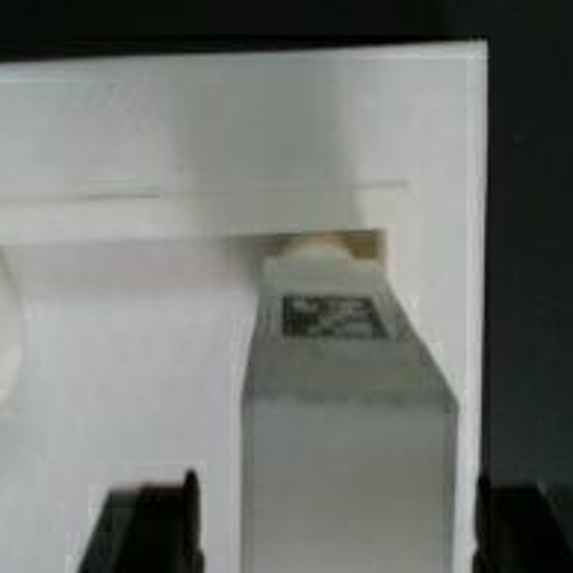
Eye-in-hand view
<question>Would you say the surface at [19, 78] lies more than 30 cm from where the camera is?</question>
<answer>nope</answer>
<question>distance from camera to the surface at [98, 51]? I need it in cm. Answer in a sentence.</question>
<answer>The z-distance from the camera to the surface at [98, 51] is 15.3 cm.</answer>
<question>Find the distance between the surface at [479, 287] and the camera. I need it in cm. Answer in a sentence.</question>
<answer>Along the camera's viewing axis, the surface at [479, 287] is 13.2 cm out.</answer>
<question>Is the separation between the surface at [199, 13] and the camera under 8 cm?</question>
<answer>nope</answer>
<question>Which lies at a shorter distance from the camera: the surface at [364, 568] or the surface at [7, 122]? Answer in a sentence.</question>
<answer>Comparing the surface at [364, 568] with the surface at [7, 122], the nearer to the camera is the surface at [364, 568].</answer>
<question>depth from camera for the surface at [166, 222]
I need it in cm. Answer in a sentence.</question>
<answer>From where the picture was taken, the surface at [166, 222] is about 13.3 cm away.</answer>
